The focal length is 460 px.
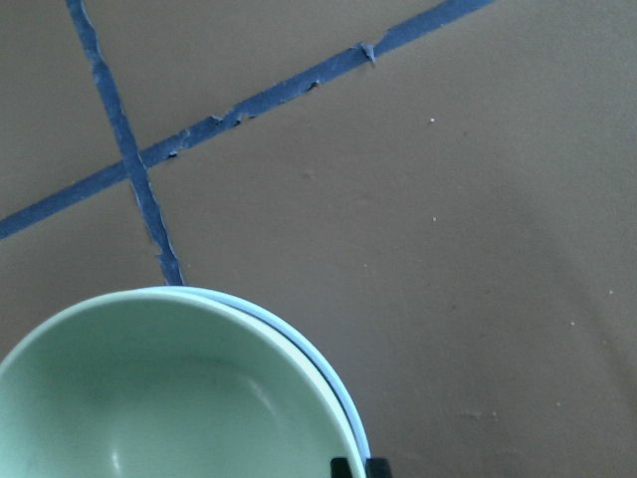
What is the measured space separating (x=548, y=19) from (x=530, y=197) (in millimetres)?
77

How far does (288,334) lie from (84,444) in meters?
0.10

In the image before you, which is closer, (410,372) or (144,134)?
(410,372)

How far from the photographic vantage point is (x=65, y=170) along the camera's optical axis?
23.8cm

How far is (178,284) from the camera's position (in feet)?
0.73

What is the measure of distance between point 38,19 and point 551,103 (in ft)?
0.86

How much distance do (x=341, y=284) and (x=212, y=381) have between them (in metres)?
0.07

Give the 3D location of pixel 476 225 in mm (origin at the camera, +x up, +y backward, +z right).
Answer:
(5, -198, 67)

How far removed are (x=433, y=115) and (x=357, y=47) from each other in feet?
0.15

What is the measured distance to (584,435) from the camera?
186mm

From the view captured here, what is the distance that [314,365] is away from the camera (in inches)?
7.44

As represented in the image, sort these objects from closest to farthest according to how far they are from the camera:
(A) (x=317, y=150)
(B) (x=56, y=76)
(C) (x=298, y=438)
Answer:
(C) (x=298, y=438) < (A) (x=317, y=150) < (B) (x=56, y=76)

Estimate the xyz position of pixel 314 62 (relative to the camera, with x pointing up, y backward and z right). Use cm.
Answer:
(8.2, -21.5, -0.3)

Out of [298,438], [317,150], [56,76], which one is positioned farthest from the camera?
[56,76]

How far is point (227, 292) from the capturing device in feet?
0.71

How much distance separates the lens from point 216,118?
0.22m

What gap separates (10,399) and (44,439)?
0.070 ft

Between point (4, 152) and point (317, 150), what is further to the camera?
point (4, 152)

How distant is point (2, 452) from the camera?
0.565 ft

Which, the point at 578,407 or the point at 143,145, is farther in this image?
the point at 143,145

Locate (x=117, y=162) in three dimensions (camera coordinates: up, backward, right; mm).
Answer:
(38, -232, -102)

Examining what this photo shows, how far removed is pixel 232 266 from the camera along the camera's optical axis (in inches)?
8.59

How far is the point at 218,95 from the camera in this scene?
0.733 feet
